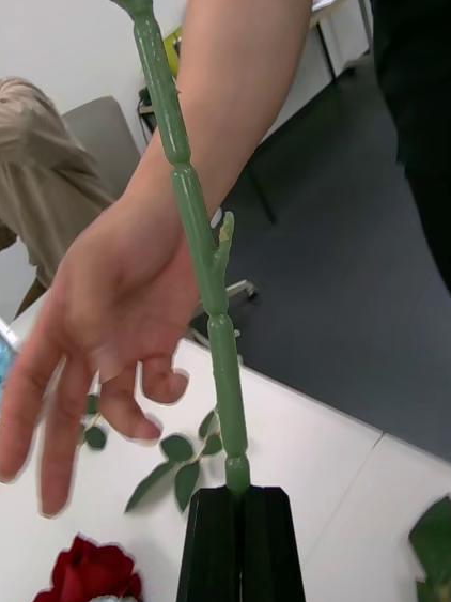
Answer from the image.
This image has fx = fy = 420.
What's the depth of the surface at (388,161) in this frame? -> about 87.1 inches
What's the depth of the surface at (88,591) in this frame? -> about 15.1 inches
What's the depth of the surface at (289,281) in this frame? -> about 74.5 inches
